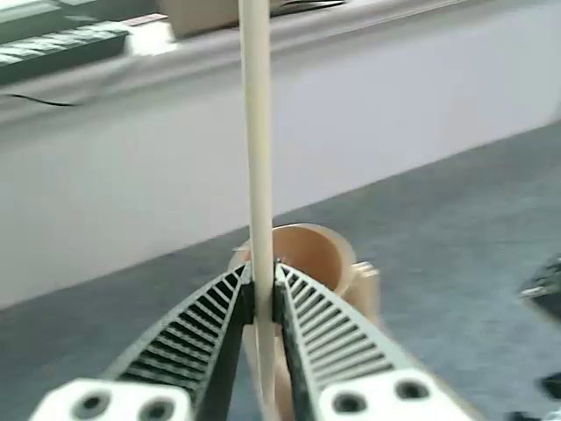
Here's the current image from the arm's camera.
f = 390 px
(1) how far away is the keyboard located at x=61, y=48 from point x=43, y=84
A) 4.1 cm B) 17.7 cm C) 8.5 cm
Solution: A)
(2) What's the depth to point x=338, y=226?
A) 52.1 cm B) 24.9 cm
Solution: A)
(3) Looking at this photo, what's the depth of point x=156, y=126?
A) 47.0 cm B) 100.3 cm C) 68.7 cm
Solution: A)
